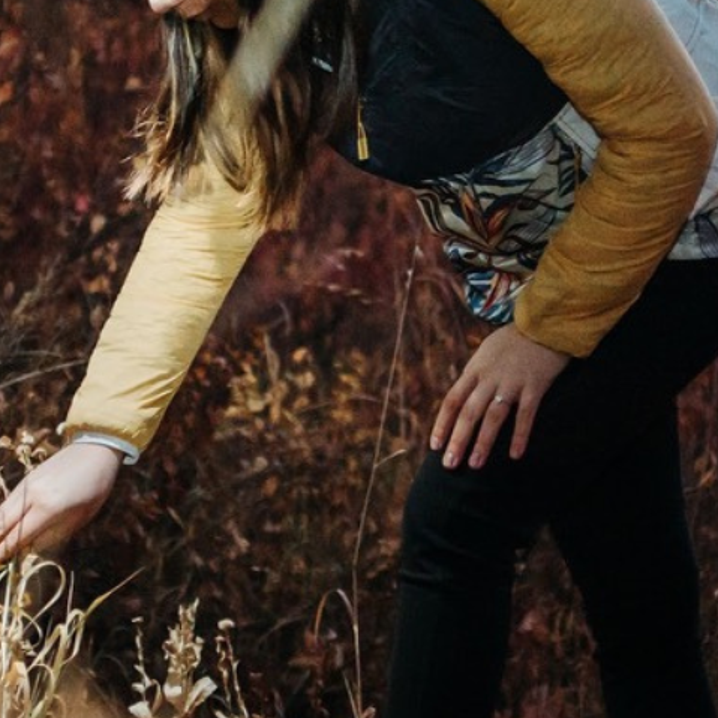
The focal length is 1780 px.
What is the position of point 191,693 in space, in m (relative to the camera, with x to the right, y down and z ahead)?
(-0.28, 0.56, 2.94)

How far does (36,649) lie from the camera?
390cm

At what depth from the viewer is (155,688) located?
13.8 feet

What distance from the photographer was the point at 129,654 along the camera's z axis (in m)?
4.10

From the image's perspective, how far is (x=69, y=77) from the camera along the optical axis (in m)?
4.99

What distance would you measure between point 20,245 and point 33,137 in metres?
0.35

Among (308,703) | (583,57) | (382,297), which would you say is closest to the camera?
(583,57)

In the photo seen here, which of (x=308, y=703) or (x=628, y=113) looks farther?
(x=308, y=703)

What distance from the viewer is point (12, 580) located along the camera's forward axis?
293 cm

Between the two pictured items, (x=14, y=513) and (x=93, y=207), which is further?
(x=93, y=207)

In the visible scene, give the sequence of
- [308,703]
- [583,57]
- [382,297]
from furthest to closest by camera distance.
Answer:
1. [382,297]
2. [308,703]
3. [583,57]

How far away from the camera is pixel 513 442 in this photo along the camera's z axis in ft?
7.87

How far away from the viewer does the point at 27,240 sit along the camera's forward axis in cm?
452

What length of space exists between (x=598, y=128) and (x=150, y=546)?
2152 millimetres

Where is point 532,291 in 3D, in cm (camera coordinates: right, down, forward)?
(23, -9, 234)

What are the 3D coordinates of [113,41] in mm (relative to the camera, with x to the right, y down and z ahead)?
(-739, -953, 5365)

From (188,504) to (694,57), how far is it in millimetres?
2136

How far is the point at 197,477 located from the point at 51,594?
447mm

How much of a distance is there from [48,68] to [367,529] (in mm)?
1658

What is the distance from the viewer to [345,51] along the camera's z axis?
2.35 m

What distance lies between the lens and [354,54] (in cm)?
235

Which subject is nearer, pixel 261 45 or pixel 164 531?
pixel 261 45

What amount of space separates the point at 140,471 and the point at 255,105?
189 cm
